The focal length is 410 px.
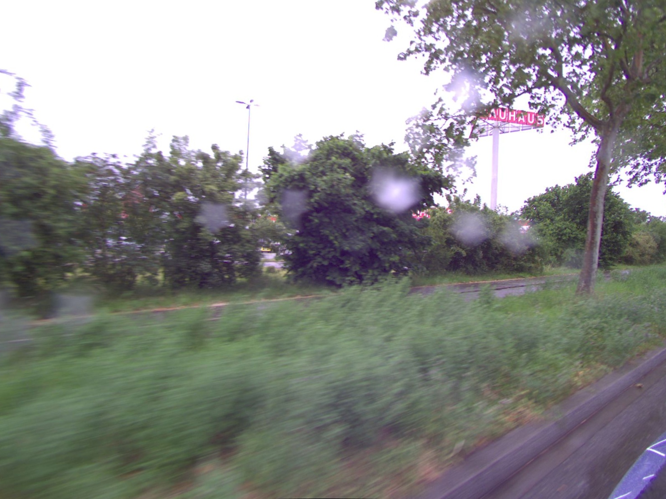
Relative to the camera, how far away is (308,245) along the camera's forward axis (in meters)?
12.7

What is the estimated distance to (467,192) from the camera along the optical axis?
1907 cm

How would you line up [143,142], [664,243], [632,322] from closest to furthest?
[632,322]
[143,142]
[664,243]

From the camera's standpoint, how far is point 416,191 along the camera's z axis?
1427 cm

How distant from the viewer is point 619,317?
240 inches

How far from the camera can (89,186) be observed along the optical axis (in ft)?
27.5

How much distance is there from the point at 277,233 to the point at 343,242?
7.57 ft

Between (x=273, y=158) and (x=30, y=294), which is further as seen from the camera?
(x=273, y=158)

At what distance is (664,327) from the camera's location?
673 centimetres

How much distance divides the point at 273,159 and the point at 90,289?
7.44 metres

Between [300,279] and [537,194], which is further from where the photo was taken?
[537,194]

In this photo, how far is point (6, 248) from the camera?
6.60 meters

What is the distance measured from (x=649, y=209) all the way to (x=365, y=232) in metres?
76.4

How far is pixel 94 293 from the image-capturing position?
906 centimetres

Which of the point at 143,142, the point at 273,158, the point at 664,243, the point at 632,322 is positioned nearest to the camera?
the point at 632,322

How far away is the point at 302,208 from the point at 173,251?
3818mm

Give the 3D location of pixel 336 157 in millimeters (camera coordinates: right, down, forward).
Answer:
(99, -2751, 12823)

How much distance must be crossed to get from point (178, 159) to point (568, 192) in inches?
1141

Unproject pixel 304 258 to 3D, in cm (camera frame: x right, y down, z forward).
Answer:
(-98, 32, 1446)

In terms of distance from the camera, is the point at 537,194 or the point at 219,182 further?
the point at 537,194

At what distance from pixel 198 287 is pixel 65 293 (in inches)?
143

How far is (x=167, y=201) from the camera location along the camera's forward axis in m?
10.1

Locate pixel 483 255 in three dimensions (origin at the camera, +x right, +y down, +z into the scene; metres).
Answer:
(7.93, 0.33, 21.77)
